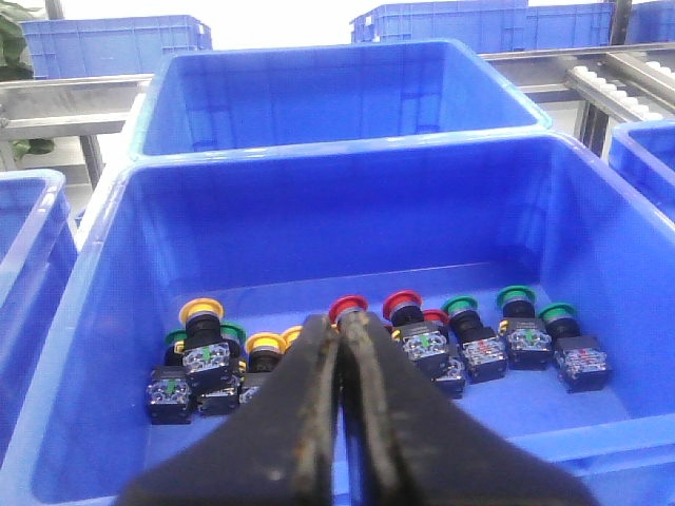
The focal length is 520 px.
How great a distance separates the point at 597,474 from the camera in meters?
0.254

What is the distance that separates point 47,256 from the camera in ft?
1.343

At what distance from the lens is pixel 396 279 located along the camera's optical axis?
57.1 centimetres

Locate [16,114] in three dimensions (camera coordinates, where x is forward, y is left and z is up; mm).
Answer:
(1107, 683, 245)

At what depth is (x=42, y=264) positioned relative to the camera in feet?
1.301

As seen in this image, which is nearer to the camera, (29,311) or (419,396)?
(419,396)

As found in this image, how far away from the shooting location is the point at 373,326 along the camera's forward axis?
11.3 cm

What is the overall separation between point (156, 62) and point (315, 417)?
1.541 meters

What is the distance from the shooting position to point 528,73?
3.878 feet

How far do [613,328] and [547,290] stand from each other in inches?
4.08

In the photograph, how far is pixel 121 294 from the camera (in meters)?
0.402

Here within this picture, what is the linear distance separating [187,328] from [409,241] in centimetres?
24.6

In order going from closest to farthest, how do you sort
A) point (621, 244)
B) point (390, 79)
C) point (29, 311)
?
1. point (29, 311)
2. point (621, 244)
3. point (390, 79)

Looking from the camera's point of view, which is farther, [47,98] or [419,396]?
[47,98]

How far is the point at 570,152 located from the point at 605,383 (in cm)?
20.8

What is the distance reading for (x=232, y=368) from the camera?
1.426 feet

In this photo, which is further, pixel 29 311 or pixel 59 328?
pixel 29 311

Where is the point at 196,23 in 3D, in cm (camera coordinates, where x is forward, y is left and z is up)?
(150.2, 40.9, 59.4)

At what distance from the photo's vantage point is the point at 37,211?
1.370ft

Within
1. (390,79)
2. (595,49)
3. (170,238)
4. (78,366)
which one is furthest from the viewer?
(595,49)

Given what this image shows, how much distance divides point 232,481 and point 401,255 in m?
0.514

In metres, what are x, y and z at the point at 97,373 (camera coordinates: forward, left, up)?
(0.336, 0.155, -0.093)
